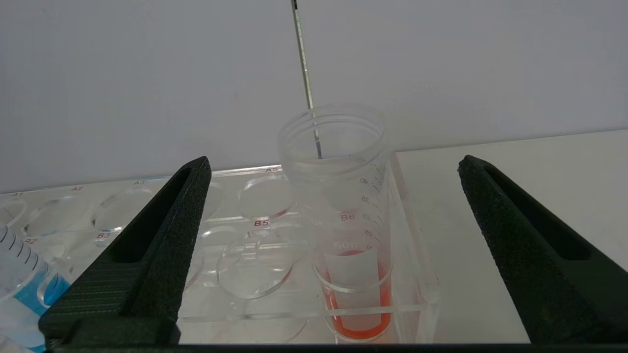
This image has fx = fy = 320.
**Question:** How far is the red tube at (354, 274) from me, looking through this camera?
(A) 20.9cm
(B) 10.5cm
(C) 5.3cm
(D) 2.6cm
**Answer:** (B) 10.5cm

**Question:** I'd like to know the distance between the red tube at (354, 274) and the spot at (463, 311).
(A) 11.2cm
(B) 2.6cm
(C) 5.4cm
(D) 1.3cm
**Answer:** (A) 11.2cm

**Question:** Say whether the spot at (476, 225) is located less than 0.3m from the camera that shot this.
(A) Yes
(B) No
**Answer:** (A) Yes

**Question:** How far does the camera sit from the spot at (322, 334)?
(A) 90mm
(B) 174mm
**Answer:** (B) 174mm

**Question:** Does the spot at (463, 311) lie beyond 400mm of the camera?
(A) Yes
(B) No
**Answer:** (B) No

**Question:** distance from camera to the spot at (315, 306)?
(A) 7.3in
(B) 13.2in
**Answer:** (A) 7.3in

